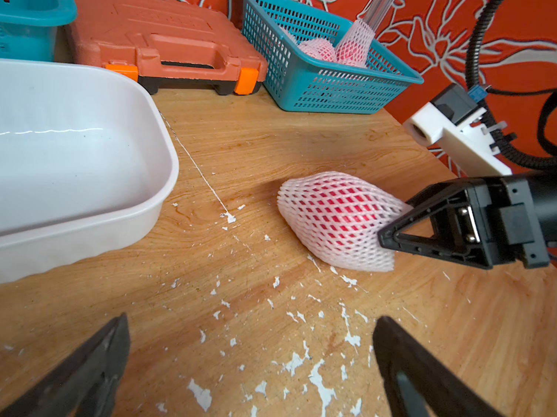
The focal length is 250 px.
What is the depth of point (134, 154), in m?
0.260
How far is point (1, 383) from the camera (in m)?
0.139
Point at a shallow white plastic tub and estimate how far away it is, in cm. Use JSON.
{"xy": [35, 157], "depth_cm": 22.5}
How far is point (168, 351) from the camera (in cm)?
17.4
